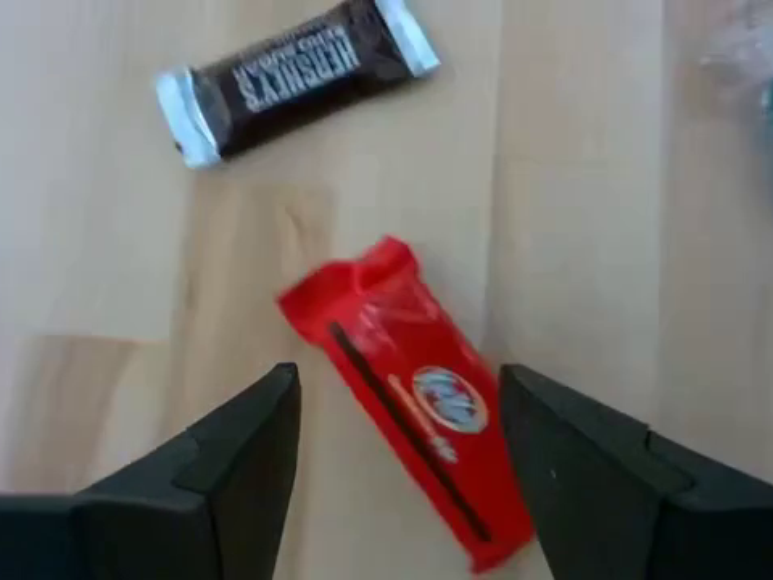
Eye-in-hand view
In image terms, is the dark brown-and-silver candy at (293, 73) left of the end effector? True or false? true
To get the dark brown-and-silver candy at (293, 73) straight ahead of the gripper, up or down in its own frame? up
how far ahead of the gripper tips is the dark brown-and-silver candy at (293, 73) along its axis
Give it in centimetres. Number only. 6.2
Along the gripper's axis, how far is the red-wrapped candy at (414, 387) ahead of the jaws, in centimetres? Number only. 1.7
